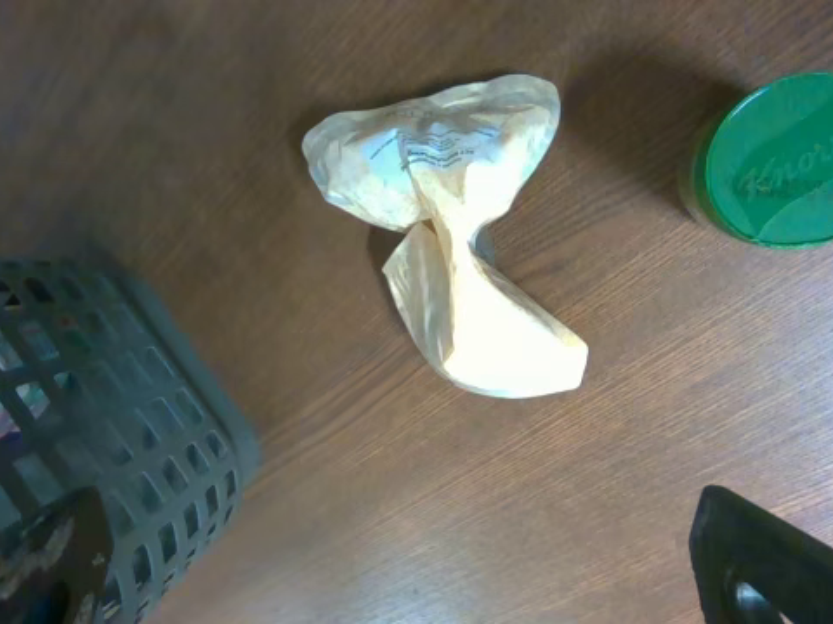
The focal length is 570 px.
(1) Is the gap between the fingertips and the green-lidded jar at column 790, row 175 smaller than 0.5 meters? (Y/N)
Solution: Y
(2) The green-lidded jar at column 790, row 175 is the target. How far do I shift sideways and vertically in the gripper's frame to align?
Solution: right by 0.148 meters, up by 0.029 meters
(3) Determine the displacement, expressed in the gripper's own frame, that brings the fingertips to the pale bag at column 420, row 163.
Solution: right by 0.006 meters, up by 0.023 meters, forward by 0.203 meters
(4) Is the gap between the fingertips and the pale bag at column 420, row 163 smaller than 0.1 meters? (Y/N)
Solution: N
